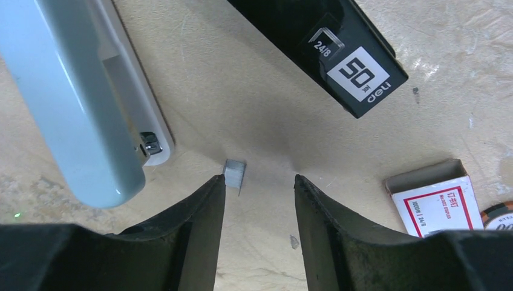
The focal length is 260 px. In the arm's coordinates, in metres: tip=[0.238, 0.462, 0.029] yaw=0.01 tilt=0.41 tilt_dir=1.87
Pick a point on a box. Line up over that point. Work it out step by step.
Box: pixel (430, 191)
Where the gripper would land: (261, 179)
Gap right in the image: about 0.090 m
Gap up in the image: about 0.010 m (as if seen from straight overhead; perspective puts the point's pixel below the landing spot)
Image right, in the arm's axes = (cos(yaw), sin(yaw)) = (cos(0.01), sin(0.01)) = (1.000, 0.010)
Image up, in the arm's axes = (-sin(yaw), cos(yaw)) = (-0.010, 1.000)
Move = gap right * image right + gap up * image up = 0.090 * (1.000, 0.010) + 0.010 * (-0.010, 1.000) = (0.090, 0.011) m
New position = tip + move = (0.238, 0.462) + (0.090, 0.011) = (0.328, 0.473) m
Length of the move = sqrt(0.090^2 + 0.011^2) = 0.091 m
Lined up to begin with (within 0.02 m)? 0.091 >= 0.02, so no
